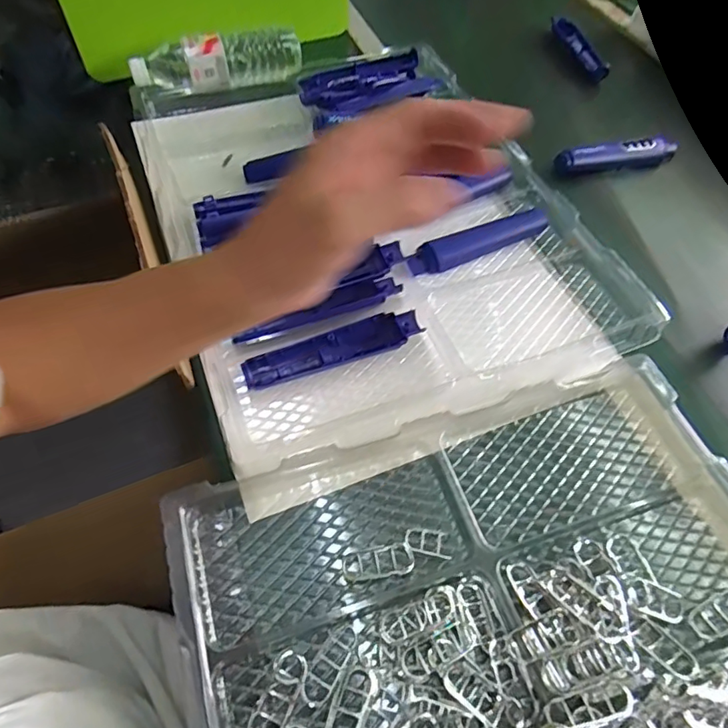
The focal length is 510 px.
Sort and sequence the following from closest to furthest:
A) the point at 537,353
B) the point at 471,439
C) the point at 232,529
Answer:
the point at 232,529
the point at 471,439
the point at 537,353

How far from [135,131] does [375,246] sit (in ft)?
1.210

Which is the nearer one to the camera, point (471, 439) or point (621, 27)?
point (471, 439)

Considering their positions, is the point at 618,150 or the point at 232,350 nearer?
the point at 232,350

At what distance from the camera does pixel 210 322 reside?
12.11 inches

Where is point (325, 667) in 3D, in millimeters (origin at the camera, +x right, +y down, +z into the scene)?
(-26, 204, 344)

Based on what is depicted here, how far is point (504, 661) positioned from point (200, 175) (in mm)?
577

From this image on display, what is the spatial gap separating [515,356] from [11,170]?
1.129 m

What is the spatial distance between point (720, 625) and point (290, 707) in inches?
12.03

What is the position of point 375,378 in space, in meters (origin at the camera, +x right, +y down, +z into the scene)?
(0.011, 0.013, 0.469)

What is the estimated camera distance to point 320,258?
0.871 feet

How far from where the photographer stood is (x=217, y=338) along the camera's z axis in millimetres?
329

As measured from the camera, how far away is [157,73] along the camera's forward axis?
2.219 feet

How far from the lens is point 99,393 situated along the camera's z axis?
0.368 metres

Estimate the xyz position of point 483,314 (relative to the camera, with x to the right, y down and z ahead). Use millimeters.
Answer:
(119, -49, 510)

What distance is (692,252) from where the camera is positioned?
634 mm

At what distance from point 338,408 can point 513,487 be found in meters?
0.161

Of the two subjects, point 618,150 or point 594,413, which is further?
point 618,150

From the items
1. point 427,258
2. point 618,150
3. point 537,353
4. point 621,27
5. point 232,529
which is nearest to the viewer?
point 232,529

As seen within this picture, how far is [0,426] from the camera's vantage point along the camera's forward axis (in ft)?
1.244

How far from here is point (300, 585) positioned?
1.219ft

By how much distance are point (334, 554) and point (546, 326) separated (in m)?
0.297

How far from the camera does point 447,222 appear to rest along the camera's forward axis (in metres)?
0.568
